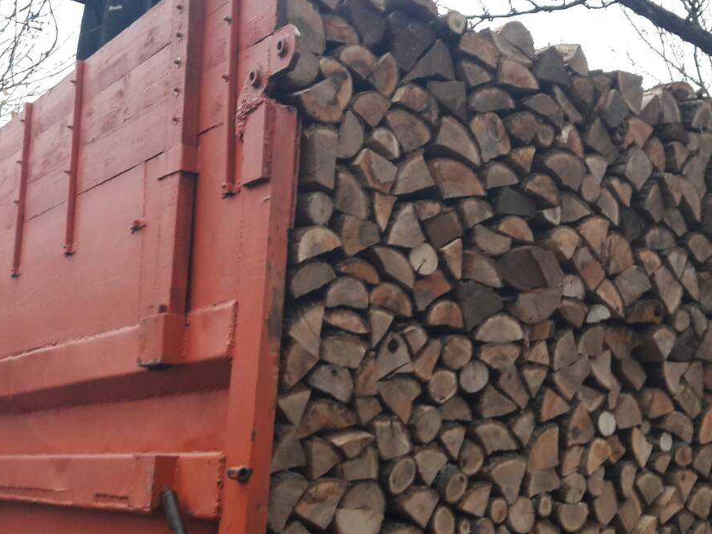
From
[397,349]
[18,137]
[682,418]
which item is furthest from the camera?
[18,137]

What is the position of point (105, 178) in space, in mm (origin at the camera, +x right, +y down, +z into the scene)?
(-773, -274, 3450)

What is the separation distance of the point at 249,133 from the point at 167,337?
566 millimetres

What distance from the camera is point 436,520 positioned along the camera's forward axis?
9.20 feet

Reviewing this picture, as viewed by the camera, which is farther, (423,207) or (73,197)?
(73,197)

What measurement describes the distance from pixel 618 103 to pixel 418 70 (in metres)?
0.83

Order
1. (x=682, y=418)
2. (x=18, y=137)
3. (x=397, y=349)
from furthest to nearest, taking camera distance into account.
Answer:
(x=18, y=137) → (x=682, y=418) → (x=397, y=349)

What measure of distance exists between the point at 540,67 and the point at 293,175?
984 millimetres

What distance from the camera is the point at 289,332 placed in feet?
8.55

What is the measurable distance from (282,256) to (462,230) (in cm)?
60

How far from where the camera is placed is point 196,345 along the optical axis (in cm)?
281

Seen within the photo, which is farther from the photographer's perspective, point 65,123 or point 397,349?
point 65,123

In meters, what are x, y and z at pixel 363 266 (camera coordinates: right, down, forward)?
(0.02, 0.00, 2.76)

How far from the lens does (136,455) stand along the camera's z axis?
2.89 meters

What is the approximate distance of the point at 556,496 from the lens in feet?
10.2

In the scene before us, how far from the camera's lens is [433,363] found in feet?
9.34

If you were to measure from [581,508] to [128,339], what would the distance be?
136cm

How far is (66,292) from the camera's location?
11.7 ft

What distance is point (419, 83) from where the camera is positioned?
2982 millimetres

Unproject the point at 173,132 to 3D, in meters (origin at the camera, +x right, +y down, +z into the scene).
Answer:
(-0.50, -0.37, 3.06)

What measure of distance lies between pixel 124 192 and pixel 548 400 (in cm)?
139

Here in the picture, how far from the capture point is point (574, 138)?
3289 mm

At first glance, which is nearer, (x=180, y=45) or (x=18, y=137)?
(x=180, y=45)
